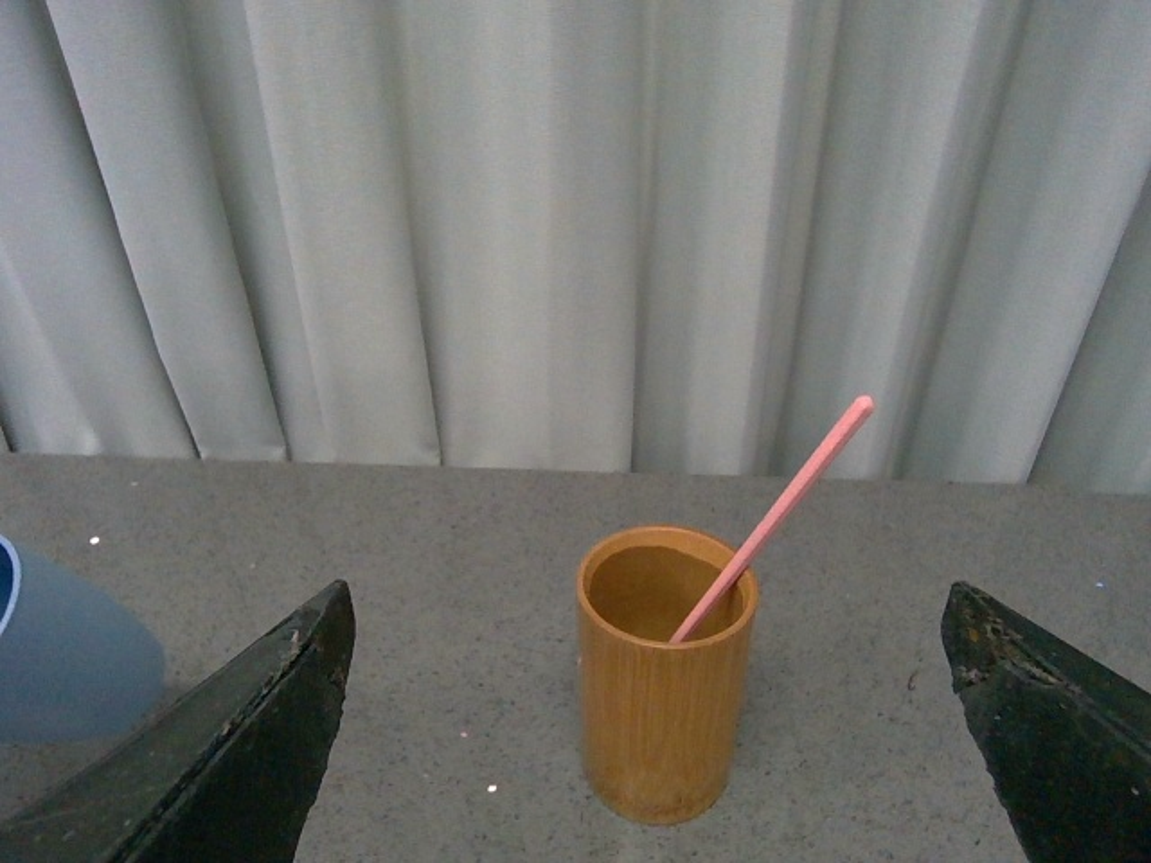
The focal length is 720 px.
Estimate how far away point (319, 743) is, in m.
0.09
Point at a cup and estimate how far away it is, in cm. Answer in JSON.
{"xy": [660, 702], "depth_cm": 31.0}
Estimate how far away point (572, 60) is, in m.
0.47
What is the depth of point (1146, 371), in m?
0.59
